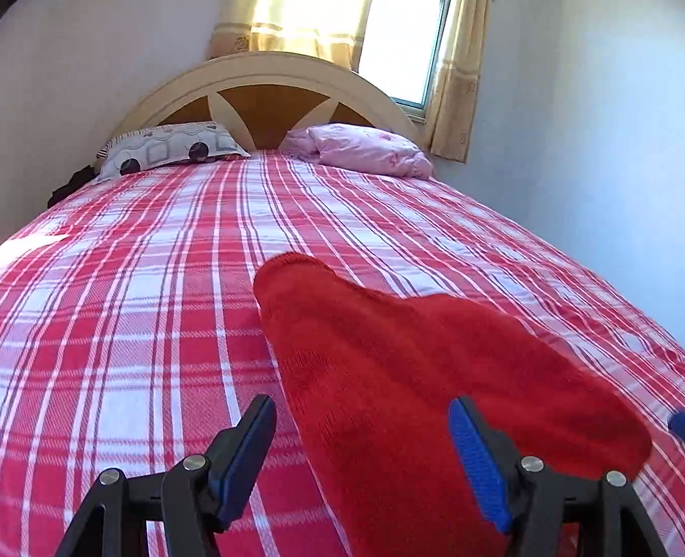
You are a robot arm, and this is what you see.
1. Hey, which is nearer the camera, the spot at pixel x=301, y=129 or the spot at pixel x=328, y=221?
spot at pixel x=328, y=221
2. Hey, which is nearer the camera, the spot at pixel x=376, y=77 or the spot at pixel x=332, y=344?
spot at pixel x=332, y=344
3. Hey, which is nearer the camera, the spot at pixel x=229, y=422 or the spot at pixel x=567, y=174?
spot at pixel x=229, y=422
4. Report the point-to-point distance between the spot at pixel x=301, y=129 and the spot at pixel x=567, y=174. Answer in meters. Digits only.
1.52
5. distance camera the spot at pixel x=554, y=95
Answer in meters. Digits only.
1.43
